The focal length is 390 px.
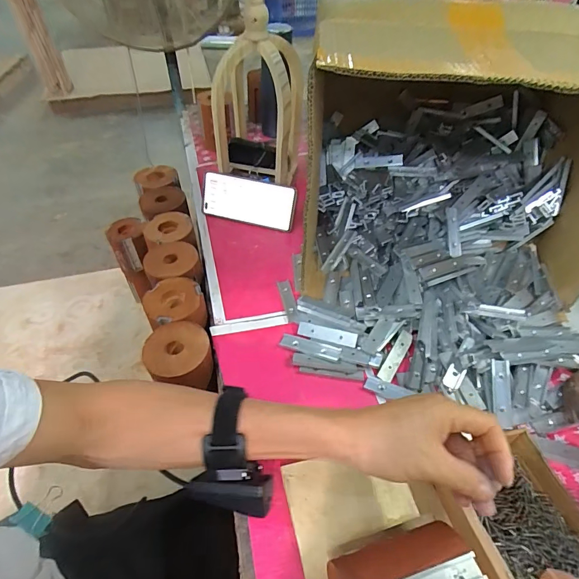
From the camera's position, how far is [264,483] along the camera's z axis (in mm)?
333

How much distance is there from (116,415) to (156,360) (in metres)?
0.141

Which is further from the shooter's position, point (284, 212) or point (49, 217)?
point (49, 217)

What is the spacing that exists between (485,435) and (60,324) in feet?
2.766

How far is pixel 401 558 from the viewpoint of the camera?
0.932 ft

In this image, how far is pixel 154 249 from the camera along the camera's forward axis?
593mm

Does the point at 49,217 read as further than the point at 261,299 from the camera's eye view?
Yes

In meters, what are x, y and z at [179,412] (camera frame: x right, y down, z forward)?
(-0.091, 0.102, 0.319)

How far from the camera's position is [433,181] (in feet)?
2.121

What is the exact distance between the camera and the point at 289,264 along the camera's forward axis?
60.8 cm

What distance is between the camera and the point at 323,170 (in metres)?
0.715

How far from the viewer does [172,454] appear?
0.311m

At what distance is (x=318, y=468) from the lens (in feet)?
1.297

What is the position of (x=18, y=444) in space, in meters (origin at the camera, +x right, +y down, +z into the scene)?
(-0.182, 0.104, 0.259)

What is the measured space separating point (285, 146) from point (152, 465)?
0.505 meters

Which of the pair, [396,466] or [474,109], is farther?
[474,109]

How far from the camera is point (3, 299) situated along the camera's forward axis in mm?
897

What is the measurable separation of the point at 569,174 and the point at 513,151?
0.366 ft

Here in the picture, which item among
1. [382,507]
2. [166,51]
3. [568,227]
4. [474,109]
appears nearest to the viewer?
[382,507]

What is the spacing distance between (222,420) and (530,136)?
0.660 m

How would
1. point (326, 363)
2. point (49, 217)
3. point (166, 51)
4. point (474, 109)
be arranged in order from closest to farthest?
point (326, 363)
point (474, 109)
point (166, 51)
point (49, 217)

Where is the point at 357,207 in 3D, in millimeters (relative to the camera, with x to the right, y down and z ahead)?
(108, -130, 609)

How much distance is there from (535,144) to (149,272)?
25.54 inches
